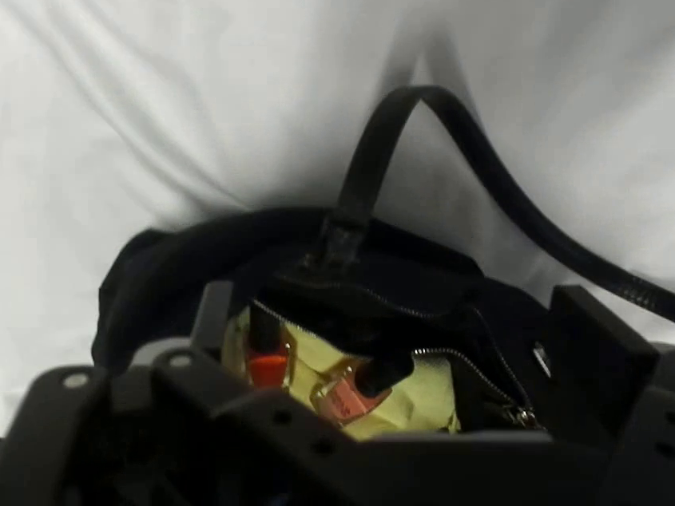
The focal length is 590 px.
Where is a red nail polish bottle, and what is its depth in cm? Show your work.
Pixel: (352, 393)
Edges: (348, 363), (378, 405)
Apparent size = sqrt((378 - 348)**2 + (405 - 363)**2) = 52 px
Real size ~ 2.9 cm
Distance from the camera = focal length * real size / apparent size = 590 * 2.9 / 52 = 32.9 cm
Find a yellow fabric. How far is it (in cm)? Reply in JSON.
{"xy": [416, 409], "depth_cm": 38.3}
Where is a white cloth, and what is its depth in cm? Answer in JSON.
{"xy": [50, 89], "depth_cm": 35.4}
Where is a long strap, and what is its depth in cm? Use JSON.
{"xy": [345, 227], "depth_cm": 24.7}
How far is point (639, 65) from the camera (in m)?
0.296
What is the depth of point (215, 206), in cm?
37.1
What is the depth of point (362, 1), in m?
0.305
